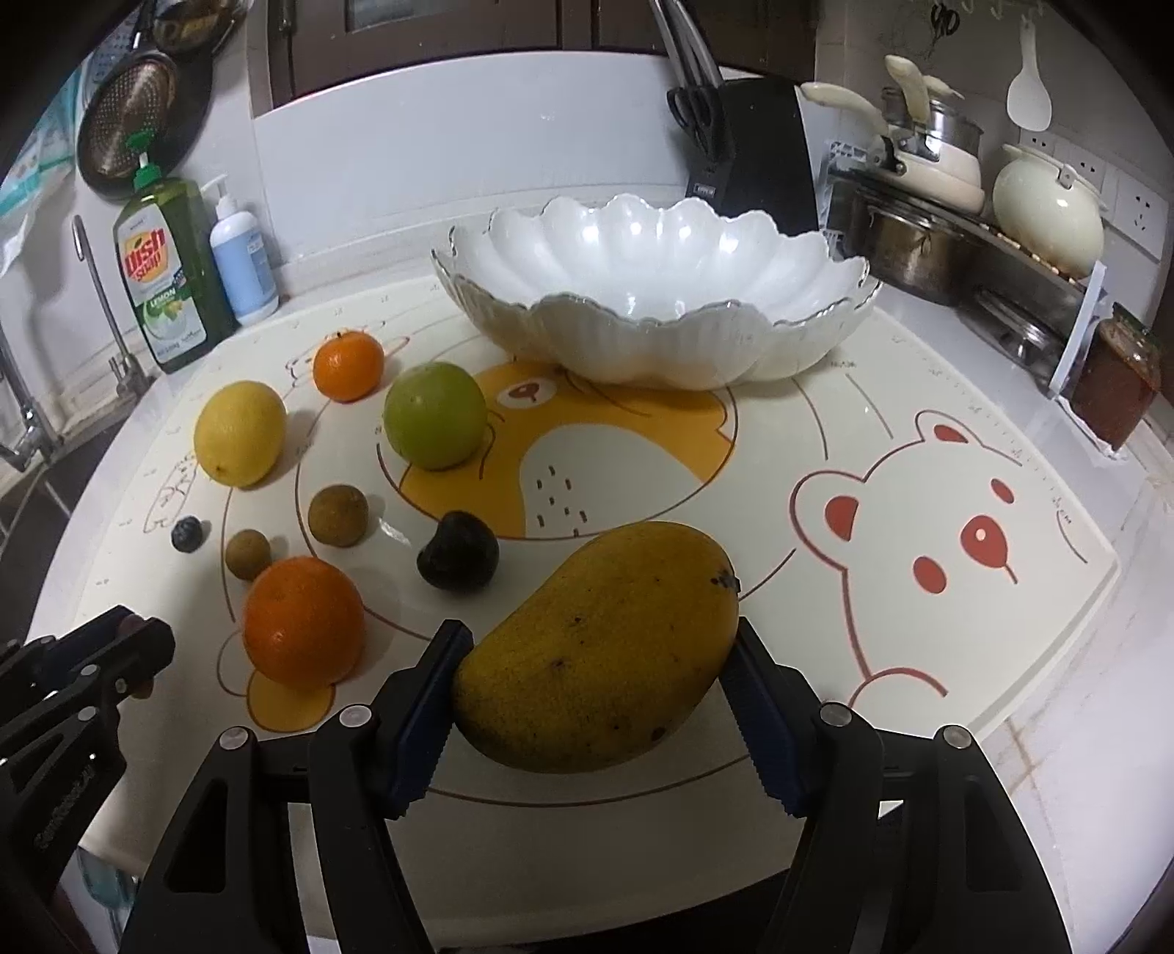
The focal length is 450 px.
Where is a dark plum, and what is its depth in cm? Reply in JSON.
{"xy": [459, 551], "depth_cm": 14.6}
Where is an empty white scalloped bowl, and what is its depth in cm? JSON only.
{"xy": [654, 294], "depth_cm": 31.9}
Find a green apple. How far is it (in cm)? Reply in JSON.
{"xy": [435, 415], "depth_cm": 18.0}
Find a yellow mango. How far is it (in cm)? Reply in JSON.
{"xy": [599, 646], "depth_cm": 8.9}
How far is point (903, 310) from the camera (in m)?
0.372
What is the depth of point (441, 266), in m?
0.219
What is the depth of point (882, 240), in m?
0.401
